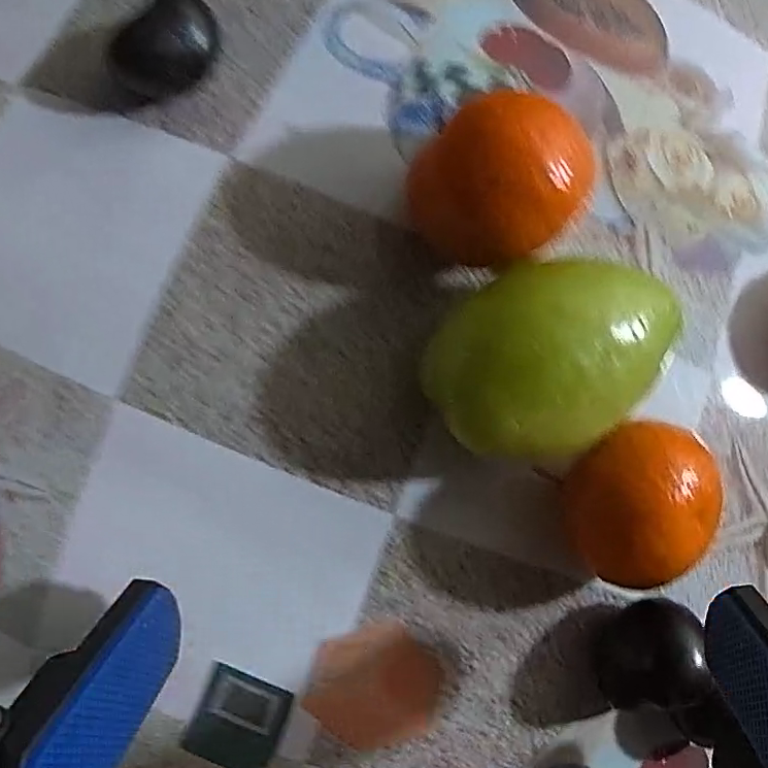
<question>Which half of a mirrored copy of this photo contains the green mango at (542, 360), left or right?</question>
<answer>left</answer>
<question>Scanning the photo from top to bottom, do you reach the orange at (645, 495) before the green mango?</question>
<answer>no</answer>
